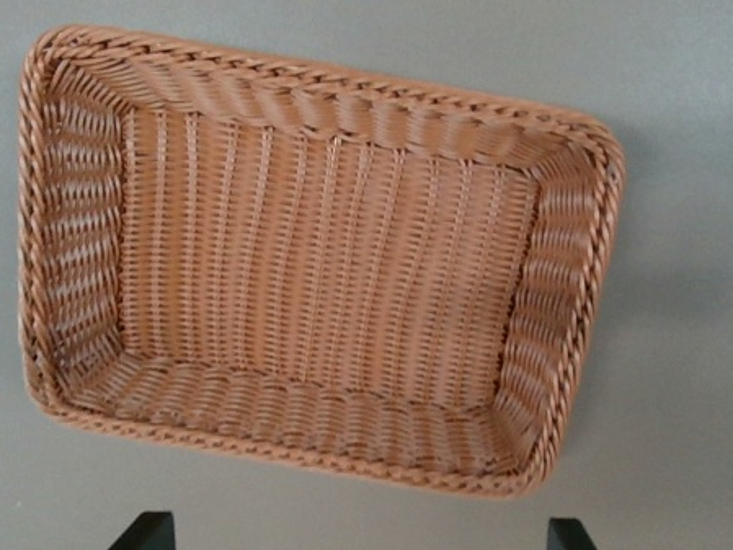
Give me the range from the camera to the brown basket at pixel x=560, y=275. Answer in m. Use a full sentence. The brown basket at pixel x=560, y=275 sits 0.392 m from the camera.
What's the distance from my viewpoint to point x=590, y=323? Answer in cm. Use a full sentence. Relative to the camera, point x=590, y=323 sits at a depth of 37.3 cm.
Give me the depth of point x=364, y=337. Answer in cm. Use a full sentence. Point x=364, y=337 lies at roughly 44.6 cm from the camera.
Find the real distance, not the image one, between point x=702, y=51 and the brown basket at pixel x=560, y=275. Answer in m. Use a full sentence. A string stretched from point x=702, y=51 to the brown basket at pixel x=560, y=275 would measure 0.168 m.
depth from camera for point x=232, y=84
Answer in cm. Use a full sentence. Along the camera's viewing axis, point x=232, y=84 is 37.6 cm out.
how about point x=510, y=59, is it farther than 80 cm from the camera Nope.
